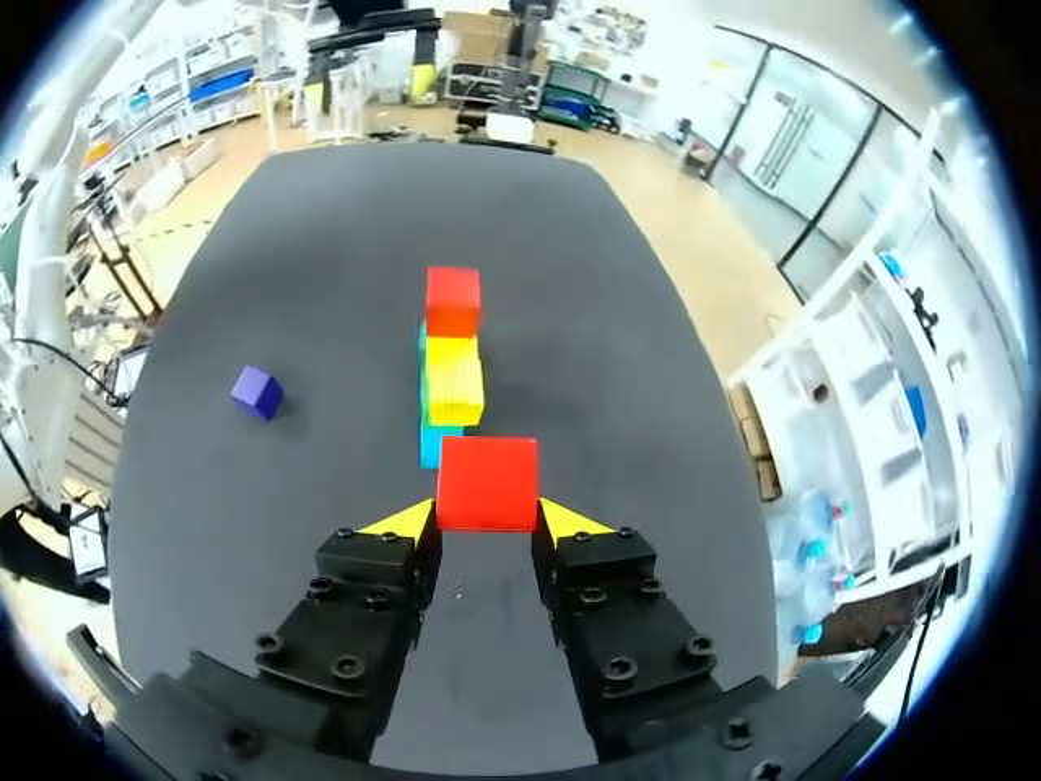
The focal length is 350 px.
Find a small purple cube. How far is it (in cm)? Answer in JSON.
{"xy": [257, 391], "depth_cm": 22.0}
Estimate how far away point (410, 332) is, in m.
0.310
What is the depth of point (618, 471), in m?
0.278
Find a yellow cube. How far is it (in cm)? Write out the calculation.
Pixel: (452, 373)
Edges: (451, 339), (457, 425)
Size in the image = sqrt((457 - 451)^2 + (425 - 339)^2) = 86 px
True size ≈ 5.1 cm
Distance = focal length * true size / size in the image = 350 * 5.1 / 86 = 20.8 cm
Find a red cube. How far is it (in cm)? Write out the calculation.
Pixel: (490, 472)
Edges: (438, 483), (537, 485)
Size in the image = sqrt((537 - 438)^2 + (485 - 483)^2) = 99 px
True size ≈ 2.9 cm
Distance = focal length * true size / size in the image = 350 * 2.9 / 99 = 10.3 cm
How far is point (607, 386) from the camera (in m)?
0.321
